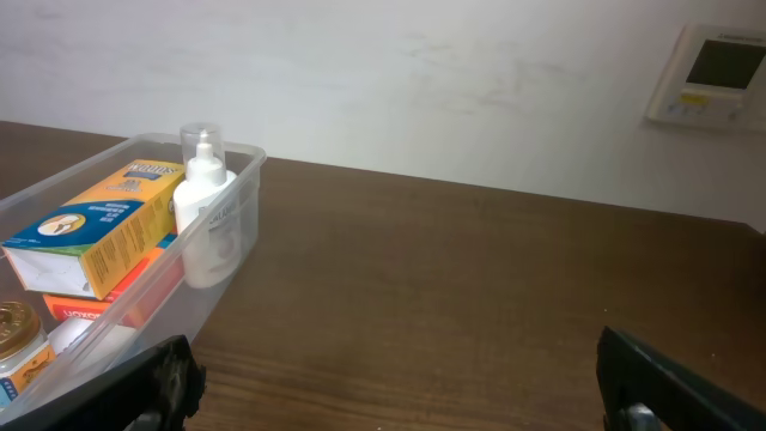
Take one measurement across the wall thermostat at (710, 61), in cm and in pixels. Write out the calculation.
True span ≈ 12.9 cm
Opposite edges: (705, 126), (714, 27)
Span in pixels = √((714 − 705)² + (126 − 27)²) = 99 px
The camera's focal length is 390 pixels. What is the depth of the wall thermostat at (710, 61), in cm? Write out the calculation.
Distance = focal length × true span / span in pixels = 390 × 12.9 / 99 = 50.8 cm
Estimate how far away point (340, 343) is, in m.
0.32
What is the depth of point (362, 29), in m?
0.53
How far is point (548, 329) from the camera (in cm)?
35.5
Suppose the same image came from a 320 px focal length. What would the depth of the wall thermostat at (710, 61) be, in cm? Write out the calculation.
Distance = focal length × true span / span in pixels = 320 × 12.9 / 99 = 41.7 cm
